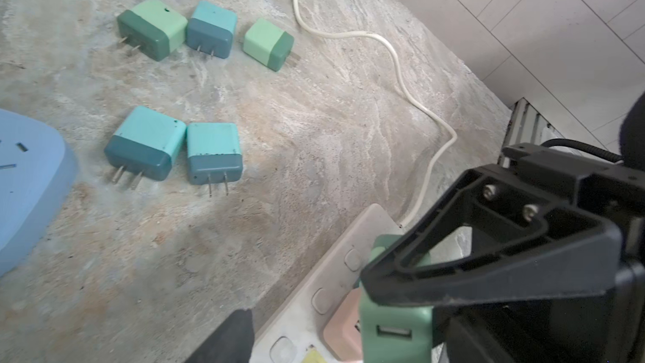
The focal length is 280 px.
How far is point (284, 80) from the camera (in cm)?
34.0
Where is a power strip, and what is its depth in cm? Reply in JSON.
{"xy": [289, 337], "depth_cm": 20.4}
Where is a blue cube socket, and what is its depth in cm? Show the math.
Position in the image: (212, 22)
Edges: (204, 52), (218, 7)
Apparent span = sqrt((218 - 204)^2 + (52 - 7)^2) = 47 px
True span ≈ 4.9 cm
Distance from the camera = focal length * true span / apparent span = 280 * 4.9 / 47 = 29.2 cm
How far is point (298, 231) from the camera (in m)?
0.270
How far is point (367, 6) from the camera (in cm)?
48.9
